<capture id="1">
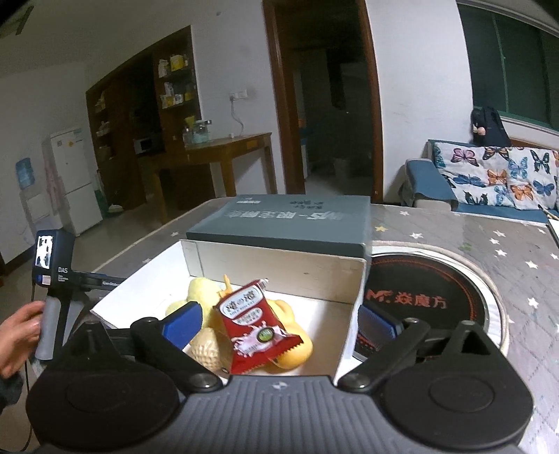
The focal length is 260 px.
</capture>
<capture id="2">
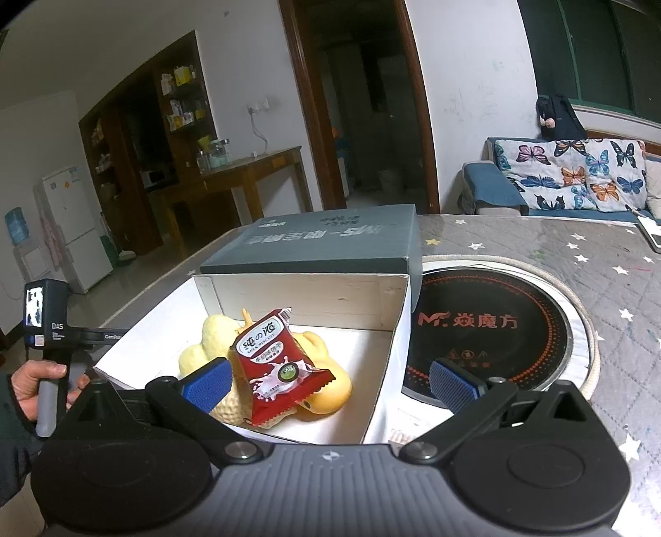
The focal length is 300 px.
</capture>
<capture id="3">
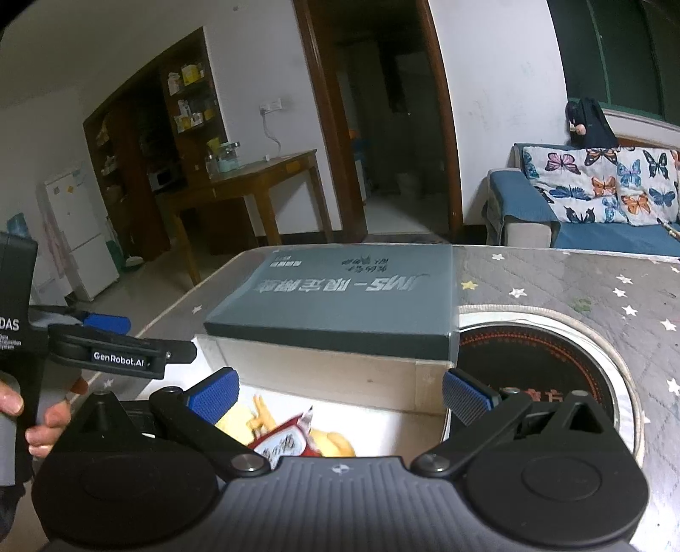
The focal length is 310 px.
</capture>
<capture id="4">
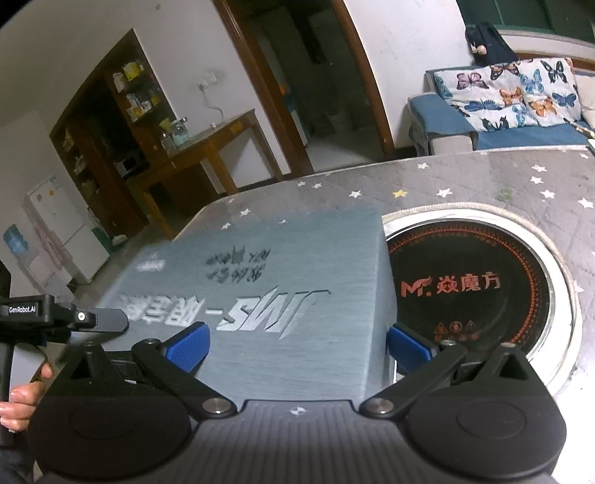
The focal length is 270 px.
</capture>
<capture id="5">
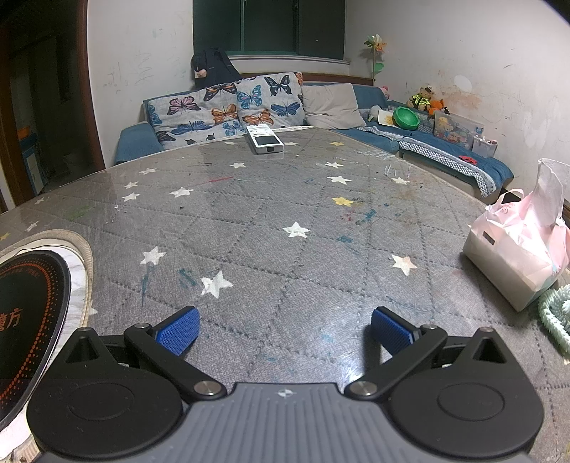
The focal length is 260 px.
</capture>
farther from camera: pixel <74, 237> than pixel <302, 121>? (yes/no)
no
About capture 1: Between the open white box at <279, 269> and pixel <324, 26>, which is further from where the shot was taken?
Between pixel <324, 26> and the open white box at <279, 269>, the more distant from the lens is pixel <324, 26>.
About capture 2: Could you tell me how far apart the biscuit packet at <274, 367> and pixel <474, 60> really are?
In the real scene, the biscuit packet at <274, 367> and pixel <474, 60> are separated by 2229 millimeters, point to point.
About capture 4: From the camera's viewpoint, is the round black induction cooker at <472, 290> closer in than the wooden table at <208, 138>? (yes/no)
yes
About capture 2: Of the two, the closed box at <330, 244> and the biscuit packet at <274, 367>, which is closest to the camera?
Between the biscuit packet at <274, 367> and the closed box at <330, 244>, the nearer to the camera turns out to be the biscuit packet.
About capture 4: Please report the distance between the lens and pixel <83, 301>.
The camera is separated from pixel <83, 301> by 2500 millimeters.
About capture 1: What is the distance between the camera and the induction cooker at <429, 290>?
The induction cooker at <429, 290> is at a depth of 320 millimeters.
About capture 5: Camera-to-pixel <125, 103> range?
Seen from the camera, pixel <125, 103> lies at a depth of 1458 millimeters.
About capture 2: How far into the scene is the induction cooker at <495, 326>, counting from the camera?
Measured from the camera, the induction cooker at <495, 326> is 295 millimeters away.
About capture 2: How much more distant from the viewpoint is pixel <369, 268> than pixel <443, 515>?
Measured from the camera, pixel <369, 268> sits behind pixel <443, 515> by 285 millimeters.
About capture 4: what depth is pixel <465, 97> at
The z-distance from the camera to pixel <465, 97> is 1285 millimeters.
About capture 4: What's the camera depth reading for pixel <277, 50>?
The range from the camera to pixel <277, 50> is 2914 millimeters.
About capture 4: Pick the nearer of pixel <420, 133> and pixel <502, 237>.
Between pixel <420, 133> and pixel <502, 237>, the lens is nearest to pixel <502, 237>.
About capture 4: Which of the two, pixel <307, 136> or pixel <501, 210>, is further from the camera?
Of pixel <307, 136> and pixel <501, 210>, the one sitting further away is pixel <307, 136>.
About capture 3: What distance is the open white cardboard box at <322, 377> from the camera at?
As far as I can tell, the open white cardboard box at <322, 377> is 286 millimeters from the camera.
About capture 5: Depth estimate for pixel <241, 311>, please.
Seen from the camera, pixel <241, 311> lies at a depth of 158 millimeters.
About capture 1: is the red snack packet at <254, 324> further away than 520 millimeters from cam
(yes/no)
no
